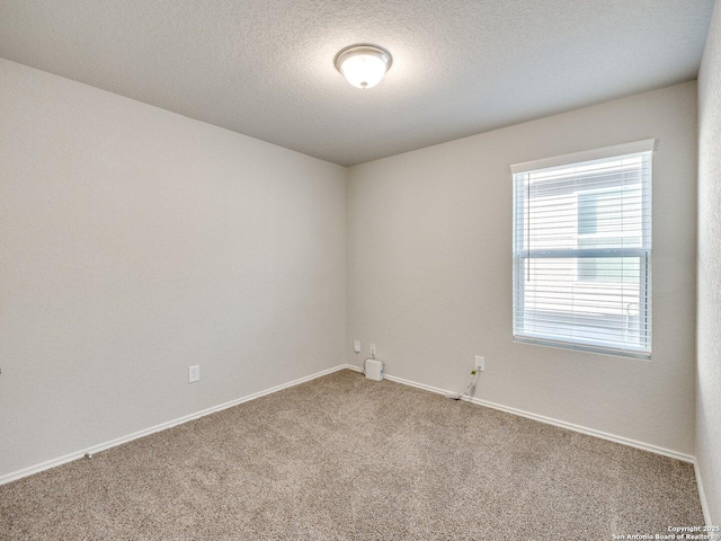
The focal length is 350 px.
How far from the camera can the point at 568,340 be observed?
253 centimetres

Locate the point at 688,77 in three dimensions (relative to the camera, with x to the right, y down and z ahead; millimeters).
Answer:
(1927, -1133, 2029)

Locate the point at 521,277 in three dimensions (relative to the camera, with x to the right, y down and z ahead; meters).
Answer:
(1.29, 0.06, 2.77)

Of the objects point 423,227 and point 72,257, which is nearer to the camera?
point 72,257

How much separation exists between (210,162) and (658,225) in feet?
10.5

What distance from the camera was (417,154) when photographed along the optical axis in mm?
3354

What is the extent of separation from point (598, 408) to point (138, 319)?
325 centimetres

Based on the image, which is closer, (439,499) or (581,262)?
(439,499)

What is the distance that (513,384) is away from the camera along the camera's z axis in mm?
2791

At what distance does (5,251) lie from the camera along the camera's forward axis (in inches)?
74.9

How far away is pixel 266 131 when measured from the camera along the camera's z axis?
291cm

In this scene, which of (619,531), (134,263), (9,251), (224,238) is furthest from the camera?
(224,238)

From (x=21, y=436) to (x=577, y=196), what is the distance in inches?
150

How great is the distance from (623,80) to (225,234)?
9.67 feet

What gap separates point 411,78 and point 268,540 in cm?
248

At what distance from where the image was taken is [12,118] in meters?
1.92

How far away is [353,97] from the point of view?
7.55ft

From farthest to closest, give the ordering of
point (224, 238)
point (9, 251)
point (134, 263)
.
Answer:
point (224, 238) → point (134, 263) → point (9, 251)

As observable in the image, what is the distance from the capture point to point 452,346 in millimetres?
3139

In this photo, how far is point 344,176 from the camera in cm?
398

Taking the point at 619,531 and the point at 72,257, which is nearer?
the point at 619,531

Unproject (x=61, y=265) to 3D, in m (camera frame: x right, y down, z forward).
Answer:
(-1.81, -0.03, 2.09)

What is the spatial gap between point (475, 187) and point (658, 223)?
49.6 inches
